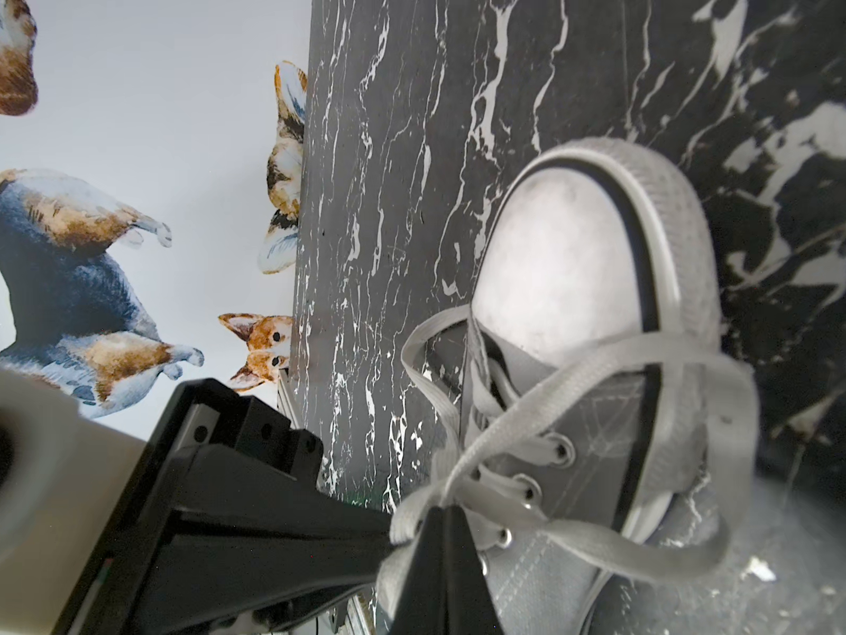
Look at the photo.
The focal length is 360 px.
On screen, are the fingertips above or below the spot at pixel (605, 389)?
below
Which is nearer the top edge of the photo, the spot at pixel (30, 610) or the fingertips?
the fingertips
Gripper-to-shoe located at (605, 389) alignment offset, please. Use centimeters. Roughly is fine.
4 cm right / 3 cm up
